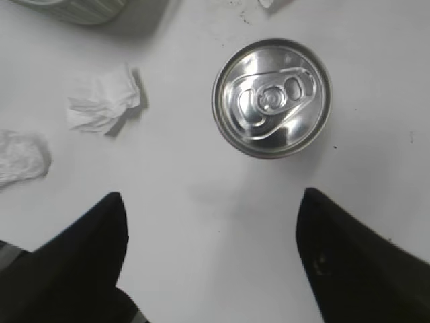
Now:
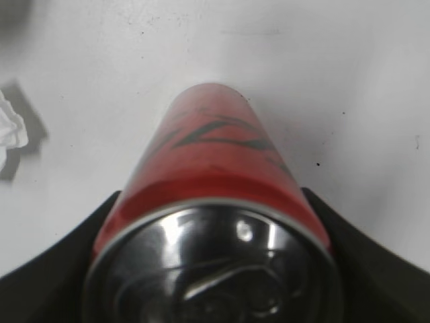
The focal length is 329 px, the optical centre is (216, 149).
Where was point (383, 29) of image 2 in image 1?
[383, 54]
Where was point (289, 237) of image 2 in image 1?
moved
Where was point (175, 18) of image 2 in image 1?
[244, 37]
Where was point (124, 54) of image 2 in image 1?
[209, 57]
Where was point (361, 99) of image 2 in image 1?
[368, 101]
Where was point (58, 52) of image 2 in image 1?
[168, 53]
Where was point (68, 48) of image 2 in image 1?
[175, 51]
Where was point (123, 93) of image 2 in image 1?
[203, 82]
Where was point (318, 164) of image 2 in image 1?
[335, 147]
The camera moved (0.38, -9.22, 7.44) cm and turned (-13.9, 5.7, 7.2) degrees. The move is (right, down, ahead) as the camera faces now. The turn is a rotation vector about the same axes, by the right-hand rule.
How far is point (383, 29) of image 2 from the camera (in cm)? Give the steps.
Match in image 1: (383, 54)
Lens distortion: small
Corrected for the turn = (383, 54) rotated by (13.9, -5.7, -7.2) degrees = (341, -55)
Shift in y = -55 - 29 = -84 px
Pixels from centre = -55 - 149 = -204 px
Depth = (focal length × move down - pixels from centre × move ahead) / shift = (329 × (-9.22) - (-204) × 7.44) / (-84) = (-3033.38 - (-1517.76)) / (-84) = -1515.62 / (-84) = 18.0 cm
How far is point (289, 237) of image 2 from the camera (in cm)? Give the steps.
Match in image 1: it moved, so can't triangulate
Depth ≈ 7.2 cm
